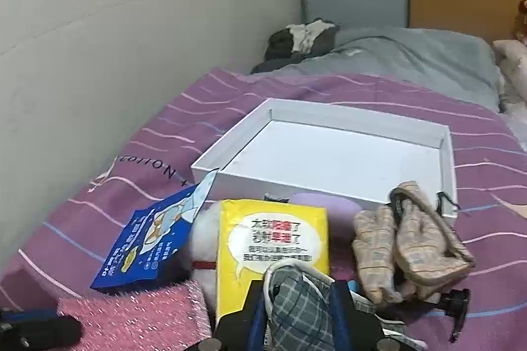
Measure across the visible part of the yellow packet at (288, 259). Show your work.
Real size ≈ 6.5 cm
Opposite edges: (217, 259), (328, 259)
Apparent size = 328 - 217 = 111 px
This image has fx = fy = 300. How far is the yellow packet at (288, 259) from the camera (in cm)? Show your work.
Distance from the camera = focal length · real size / apparent size = 300 · 6.5 / 111 = 17.6 cm
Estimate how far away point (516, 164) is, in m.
0.327
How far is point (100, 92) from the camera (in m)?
0.437
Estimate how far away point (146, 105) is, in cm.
55.5
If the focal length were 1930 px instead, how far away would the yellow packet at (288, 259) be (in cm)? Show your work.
Distance from the camera = focal length · real size / apparent size = 1930 · 6.5 / 111 = 113.0 cm
